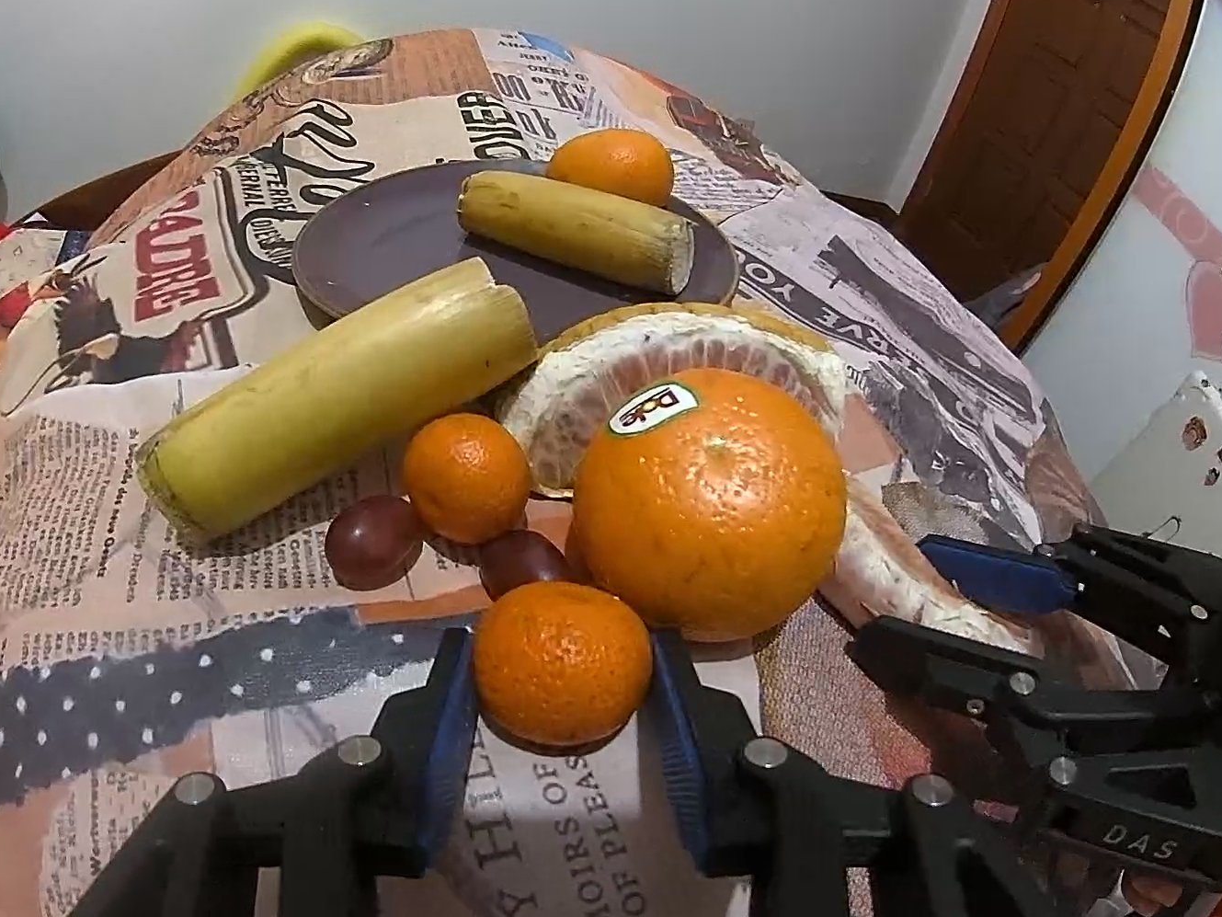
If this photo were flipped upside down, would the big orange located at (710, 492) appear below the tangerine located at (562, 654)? yes
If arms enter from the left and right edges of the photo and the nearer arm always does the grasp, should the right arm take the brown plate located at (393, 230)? no
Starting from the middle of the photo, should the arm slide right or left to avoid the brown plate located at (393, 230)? right
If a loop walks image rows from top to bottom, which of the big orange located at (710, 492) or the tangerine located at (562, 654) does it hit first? the big orange
